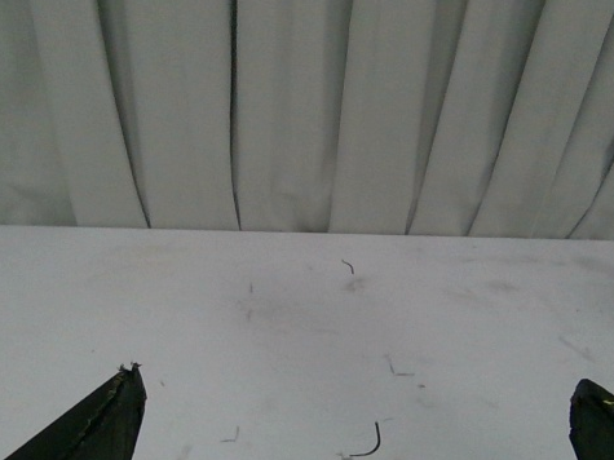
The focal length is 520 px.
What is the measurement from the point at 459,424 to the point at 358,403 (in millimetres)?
84

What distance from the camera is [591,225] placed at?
70.2 cm

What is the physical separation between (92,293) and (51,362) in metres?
0.110

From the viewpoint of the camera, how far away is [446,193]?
0.671 meters

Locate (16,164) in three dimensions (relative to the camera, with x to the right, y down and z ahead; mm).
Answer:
(-360, -81, 638)

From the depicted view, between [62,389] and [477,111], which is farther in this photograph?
[477,111]

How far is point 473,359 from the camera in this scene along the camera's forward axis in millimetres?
489

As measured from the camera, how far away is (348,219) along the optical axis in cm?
68.9

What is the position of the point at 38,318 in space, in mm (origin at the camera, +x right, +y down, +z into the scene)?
(-276, 91, 519)

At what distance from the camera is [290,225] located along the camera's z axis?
69.9 centimetres

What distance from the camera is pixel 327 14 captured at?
543mm

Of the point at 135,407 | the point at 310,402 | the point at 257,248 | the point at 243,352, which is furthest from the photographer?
the point at 257,248

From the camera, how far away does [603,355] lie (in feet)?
1.645

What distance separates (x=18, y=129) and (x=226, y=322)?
346 millimetres

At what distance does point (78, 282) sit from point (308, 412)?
318mm

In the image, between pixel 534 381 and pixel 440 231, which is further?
pixel 440 231

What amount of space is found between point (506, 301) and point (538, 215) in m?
0.167

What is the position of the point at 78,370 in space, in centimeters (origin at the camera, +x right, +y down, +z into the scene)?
(-20.7, 12.6, 45.4)

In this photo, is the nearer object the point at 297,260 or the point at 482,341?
the point at 482,341

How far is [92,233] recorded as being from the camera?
0.680 metres

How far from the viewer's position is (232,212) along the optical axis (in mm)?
680

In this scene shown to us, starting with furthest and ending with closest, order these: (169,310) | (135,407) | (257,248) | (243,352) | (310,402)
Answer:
(257,248) → (169,310) → (243,352) → (310,402) → (135,407)

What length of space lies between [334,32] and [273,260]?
0.267 metres
